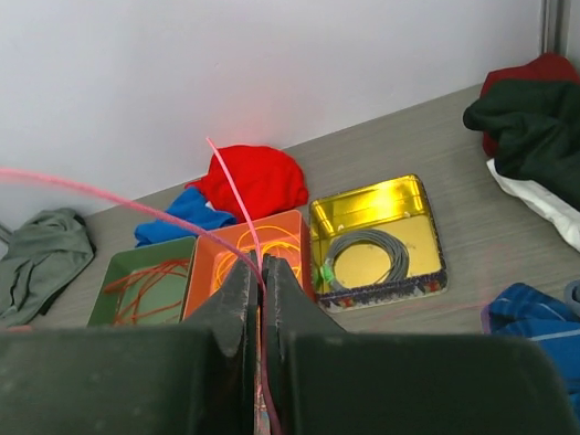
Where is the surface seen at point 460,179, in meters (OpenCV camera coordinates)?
(0.257, -0.058, 0.664)

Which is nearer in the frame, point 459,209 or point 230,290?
point 230,290

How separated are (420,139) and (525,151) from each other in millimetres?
254

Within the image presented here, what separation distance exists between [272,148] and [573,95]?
19.02 inches

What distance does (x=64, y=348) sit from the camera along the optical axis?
3.3cm

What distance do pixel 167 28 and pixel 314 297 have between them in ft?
1.56

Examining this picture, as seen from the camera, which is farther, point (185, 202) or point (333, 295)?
point (185, 202)

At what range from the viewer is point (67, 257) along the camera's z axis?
2.836 feet

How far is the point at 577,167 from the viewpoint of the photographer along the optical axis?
0.47 m

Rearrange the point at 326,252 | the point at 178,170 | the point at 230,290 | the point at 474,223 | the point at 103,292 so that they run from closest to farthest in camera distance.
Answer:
the point at 230,290 < the point at 474,223 < the point at 326,252 < the point at 103,292 < the point at 178,170

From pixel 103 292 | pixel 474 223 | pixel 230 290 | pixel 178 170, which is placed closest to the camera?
pixel 230 290

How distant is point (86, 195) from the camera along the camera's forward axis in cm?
94.7

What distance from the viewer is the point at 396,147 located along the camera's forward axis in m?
0.76

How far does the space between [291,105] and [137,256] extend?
39.3 cm

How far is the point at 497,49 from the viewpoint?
0.73m

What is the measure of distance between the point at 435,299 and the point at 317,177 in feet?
1.04

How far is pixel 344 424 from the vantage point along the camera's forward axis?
30mm

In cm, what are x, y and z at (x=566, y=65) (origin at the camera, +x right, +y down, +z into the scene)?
(41.4, -22.8, 65.8)

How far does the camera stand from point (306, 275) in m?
0.60

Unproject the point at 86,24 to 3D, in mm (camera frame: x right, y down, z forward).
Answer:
(-322, -305, 666)

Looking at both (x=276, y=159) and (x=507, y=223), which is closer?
(x=507, y=223)

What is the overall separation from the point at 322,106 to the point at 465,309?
44.0 centimetres

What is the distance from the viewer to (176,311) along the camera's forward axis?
0.71 m
